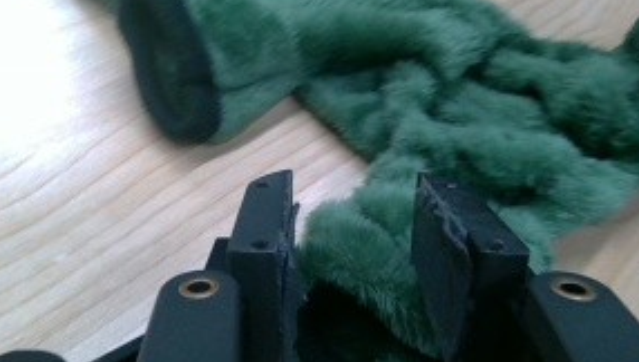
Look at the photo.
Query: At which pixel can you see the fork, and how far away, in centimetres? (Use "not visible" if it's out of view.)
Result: not visible
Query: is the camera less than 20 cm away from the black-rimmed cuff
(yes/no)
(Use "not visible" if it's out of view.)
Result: yes
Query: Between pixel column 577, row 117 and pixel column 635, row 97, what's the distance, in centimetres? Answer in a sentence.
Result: The distance is about 2.4 cm.
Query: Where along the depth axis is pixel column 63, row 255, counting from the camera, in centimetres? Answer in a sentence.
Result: That's 11.8 cm.
